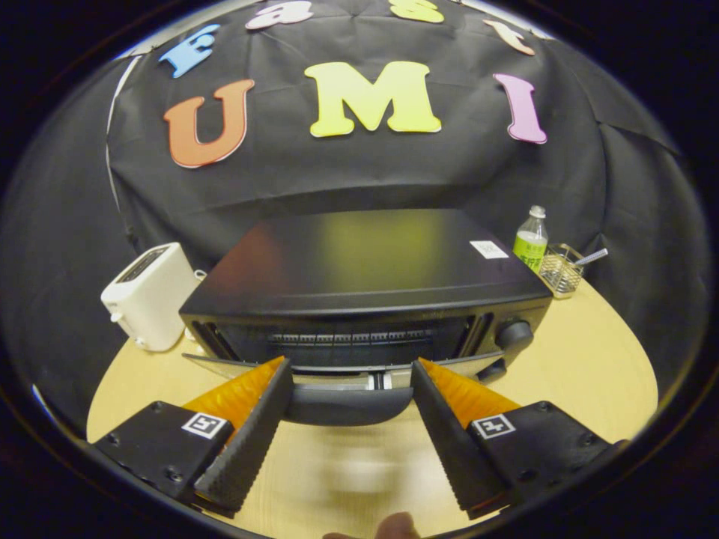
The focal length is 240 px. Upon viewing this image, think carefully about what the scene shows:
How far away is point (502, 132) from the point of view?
19.17 inches

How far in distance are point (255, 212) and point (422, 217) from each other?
45.8 centimetres

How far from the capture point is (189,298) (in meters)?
0.18

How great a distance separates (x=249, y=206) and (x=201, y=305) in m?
0.48

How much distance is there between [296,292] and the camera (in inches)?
7.29

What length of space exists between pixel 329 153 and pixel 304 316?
518 mm

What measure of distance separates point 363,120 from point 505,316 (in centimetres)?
58.1

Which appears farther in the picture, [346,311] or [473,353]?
[473,353]

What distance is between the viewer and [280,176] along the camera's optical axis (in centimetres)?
54.6

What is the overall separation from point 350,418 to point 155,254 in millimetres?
510

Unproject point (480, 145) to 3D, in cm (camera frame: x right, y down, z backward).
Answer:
(33.3, -39.1, -51.4)

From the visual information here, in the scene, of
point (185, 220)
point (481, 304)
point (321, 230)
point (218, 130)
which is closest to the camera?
point (481, 304)

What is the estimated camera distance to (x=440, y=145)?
0.52 m

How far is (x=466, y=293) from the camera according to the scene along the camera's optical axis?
0.553 ft

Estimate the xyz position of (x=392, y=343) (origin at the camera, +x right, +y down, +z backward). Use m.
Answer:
(0.046, 0.117, -0.317)

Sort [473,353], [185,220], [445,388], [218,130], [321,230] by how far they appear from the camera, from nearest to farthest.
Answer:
[445,388] → [473,353] → [321,230] → [218,130] → [185,220]

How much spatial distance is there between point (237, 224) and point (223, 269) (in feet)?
1.44

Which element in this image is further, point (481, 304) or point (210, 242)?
point (210, 242)

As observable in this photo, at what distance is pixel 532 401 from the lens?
0.691ft

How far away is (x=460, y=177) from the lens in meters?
0.56

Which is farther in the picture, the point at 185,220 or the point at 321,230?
the point at 185,220

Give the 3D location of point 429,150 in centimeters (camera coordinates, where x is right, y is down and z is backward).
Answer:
(18.1, -35.1, -53.1)

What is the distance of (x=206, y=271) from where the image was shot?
650 millimetres
